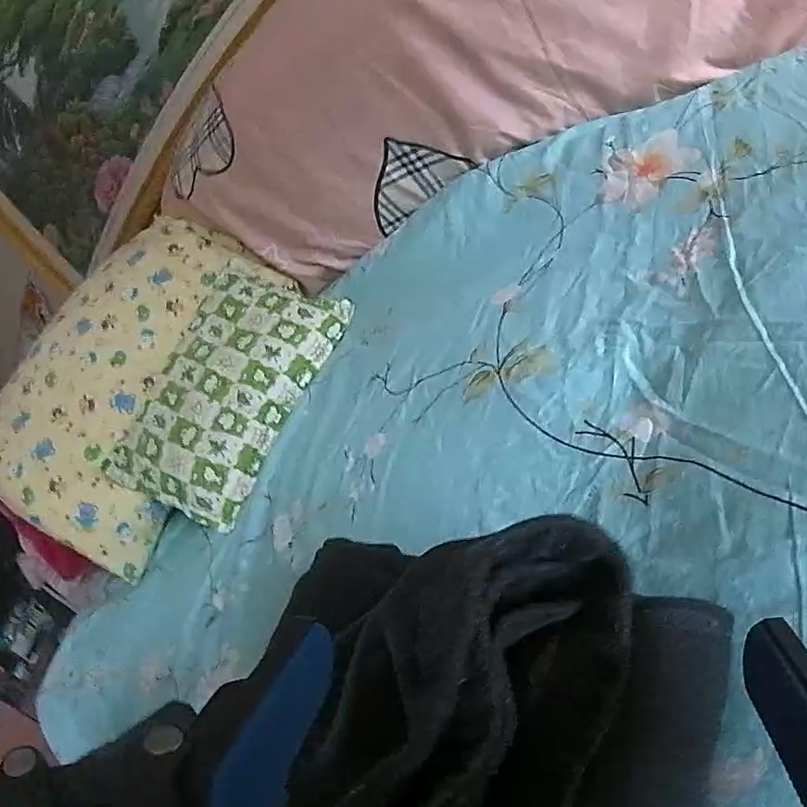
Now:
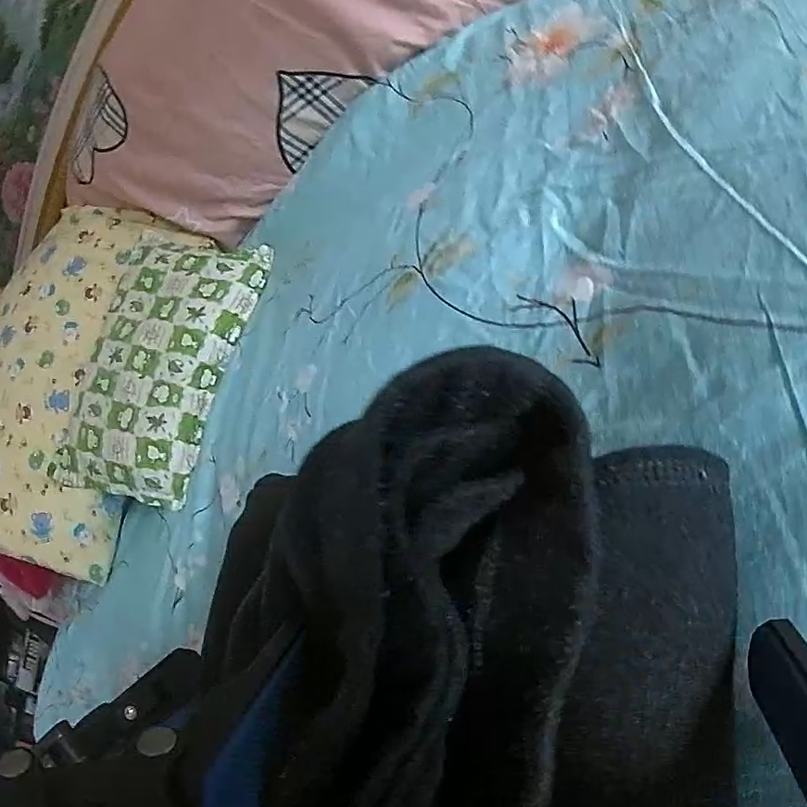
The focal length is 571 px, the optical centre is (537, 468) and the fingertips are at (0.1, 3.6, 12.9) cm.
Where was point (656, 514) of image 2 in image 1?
[672, 649]
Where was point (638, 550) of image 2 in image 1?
[654, 671]
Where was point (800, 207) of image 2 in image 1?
out of view
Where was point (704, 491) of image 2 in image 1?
[710, 637]
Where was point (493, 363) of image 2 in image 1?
[571, 528]
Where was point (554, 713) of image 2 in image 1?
[576, 778]
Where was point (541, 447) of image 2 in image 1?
[597, 591]
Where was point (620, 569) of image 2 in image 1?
[639, 682]
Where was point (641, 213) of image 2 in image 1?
[703, 370]
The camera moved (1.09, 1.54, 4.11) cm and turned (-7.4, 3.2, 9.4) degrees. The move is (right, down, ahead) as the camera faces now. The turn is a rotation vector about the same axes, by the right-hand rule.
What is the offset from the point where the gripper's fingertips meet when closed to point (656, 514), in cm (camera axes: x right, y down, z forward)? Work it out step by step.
In image 1: (672, 649)
Lens distortion: too large to triangulate
Depth ≈ 12.0 cm
Right of the camera = (x − centre x) × depth / focal length = (656 − 537) × 12.0 / 571 = 2.5 cm
Down from the camera = (y − centre y) × depth / focal length = (514 − 468) × 12.0 / 571 = 1.0 cm
Offset = (right, down, depth) − fingertips = (2.5, 1.0, 12.0) − (0.1, 3.6, 12.9) = (2.4, -2.6, -0.9) cm
If I closed now, would that point be between the fingertips? no
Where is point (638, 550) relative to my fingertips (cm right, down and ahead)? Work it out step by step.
In image 1: (654, 671)
Lens distortion: too large to triangulate
Depth ≈ 11.6 cm
Right of the camera = (x − centre x) × depth / focal length = (638 − 537) × 11.6 / 571 = 2.1 cm
Down from the camera = (y − centre y) × depth / focal length = (550 − 468) × 11.6 / 571 = 1.7 cm
Offset = (right, down, depth) − fingertips = (2.1, 1.7, 11.6) − (0.1, 3.6, 12.9) = (2.0, -1.9, -1.3) cm
If I closed now, would that point be between the fingertips? no
